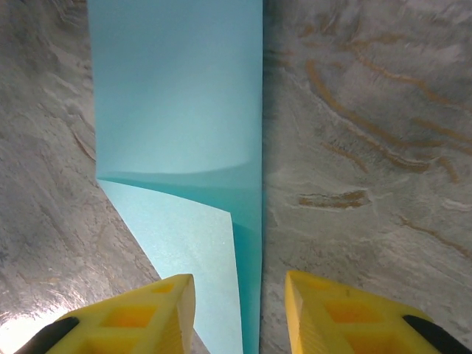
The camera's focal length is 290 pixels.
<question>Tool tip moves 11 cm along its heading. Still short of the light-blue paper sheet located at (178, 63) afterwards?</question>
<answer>no</answer>
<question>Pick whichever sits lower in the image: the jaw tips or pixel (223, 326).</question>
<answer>pixel (223, 326)</answer>
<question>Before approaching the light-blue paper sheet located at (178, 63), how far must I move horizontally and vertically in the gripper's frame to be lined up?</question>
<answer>left 2.7 cm, then up 6.3 cm</answer>
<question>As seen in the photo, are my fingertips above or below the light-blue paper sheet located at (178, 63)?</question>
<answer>below</answer>
